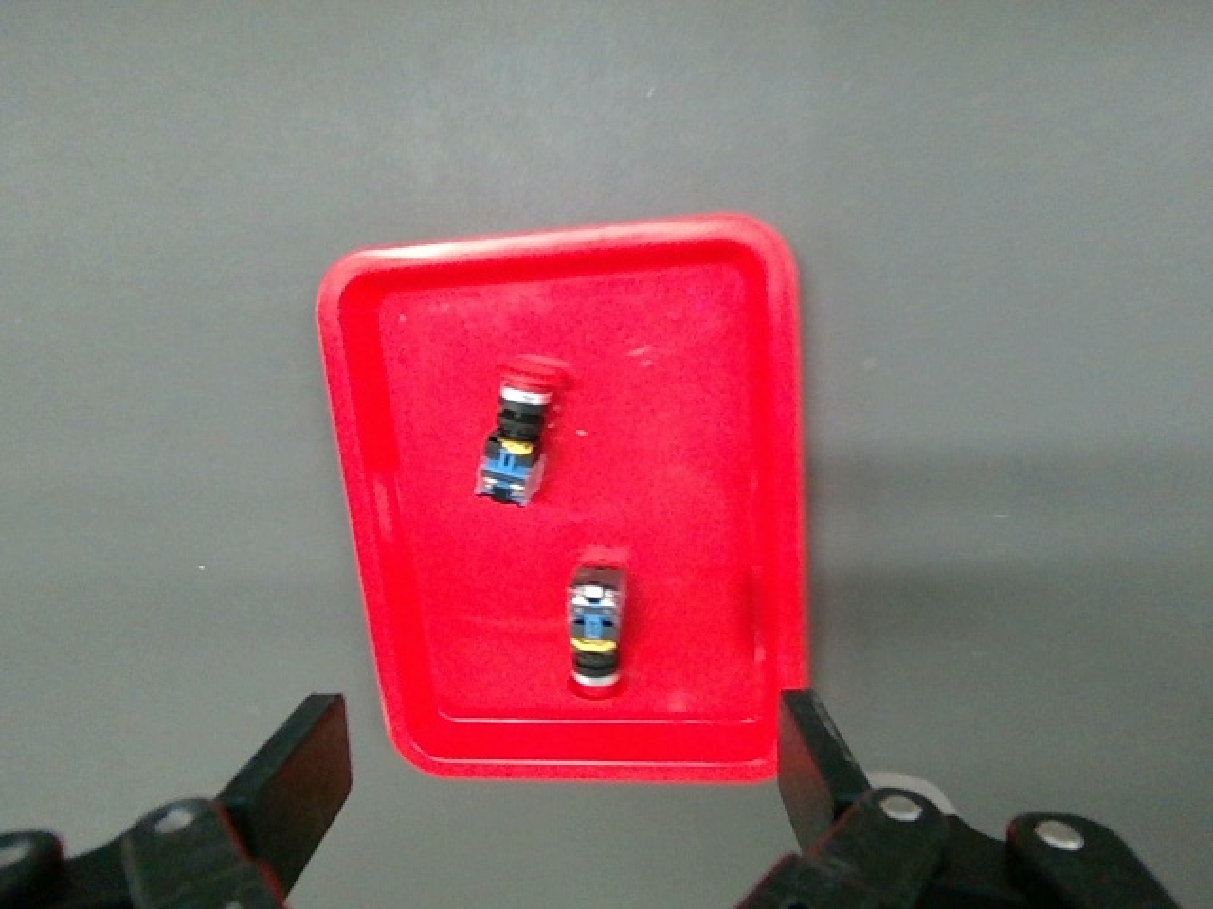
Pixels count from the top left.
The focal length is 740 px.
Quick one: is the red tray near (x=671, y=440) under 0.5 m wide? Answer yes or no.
yes
